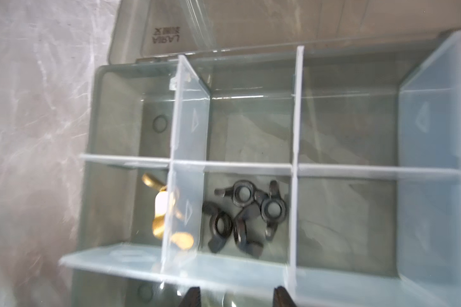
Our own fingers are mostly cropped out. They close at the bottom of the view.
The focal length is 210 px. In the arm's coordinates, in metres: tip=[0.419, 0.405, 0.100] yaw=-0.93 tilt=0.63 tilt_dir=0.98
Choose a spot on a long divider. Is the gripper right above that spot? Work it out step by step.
Long divider: at (235, 275)
Spot straight below the gripper: (245, 279)
Offset right in the image: about -0.008 m
Offset up in the image: about -0.001 m
Image right, in the arm's axes = (cos(yaw), sin(yaw)) = (cos(-0.93), sin(-0.93)) = (0.598, -0.802)
Image up, in the arm's axes = (-sin(yaw), cos(yaw)) = (0.802, 0.598)
Move = offset right * image right + offset up * image up = -0.008 * (0.598, -0.802) + (-0.001) * (0.802, 0.598) = (-0.006, 0.006) m
New position = tip + move = (0.419, 0.405) + (-0.006, 0.006) = (0.413, 0.411) m
Length of the move = sqrt((-0.006)^2 + 0.006^2) = 0.008 m
Lined up (within 0.02 m)? 0.008 < 0.02, so yes
